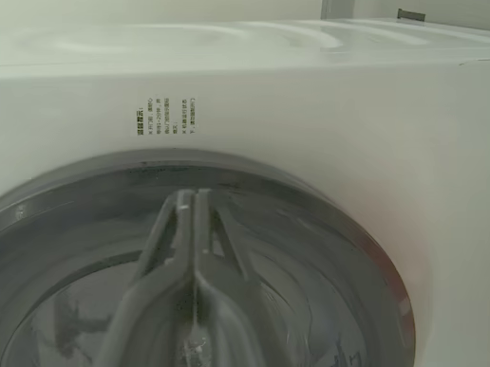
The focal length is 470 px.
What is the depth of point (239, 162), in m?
0.383
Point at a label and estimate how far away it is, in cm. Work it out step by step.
Position in the image: (164, 117)
Opposite edges: (134, 116), (197, 114)
Size in the image = √((197 − 134)² + (116 − 114)²) = 63 px
Physical size ≈ 4.9 cm
Depth = focal length × physical size / size in the image = 470 × 4.9 / 63 = 36.6 cm
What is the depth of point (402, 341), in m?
0.460
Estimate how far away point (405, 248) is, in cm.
45.6
